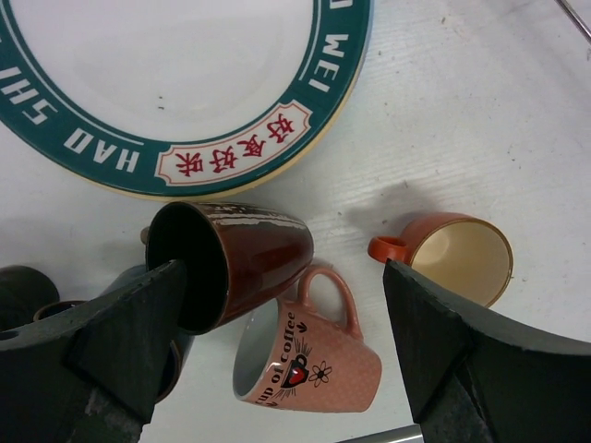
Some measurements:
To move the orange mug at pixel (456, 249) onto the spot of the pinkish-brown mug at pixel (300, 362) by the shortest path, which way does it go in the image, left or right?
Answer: left
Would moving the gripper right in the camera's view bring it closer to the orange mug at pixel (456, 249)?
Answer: yes
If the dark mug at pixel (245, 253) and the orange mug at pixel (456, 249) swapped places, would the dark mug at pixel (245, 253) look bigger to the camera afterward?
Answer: no
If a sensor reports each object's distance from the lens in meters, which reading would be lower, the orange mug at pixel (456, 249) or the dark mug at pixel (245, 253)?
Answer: the dark mug
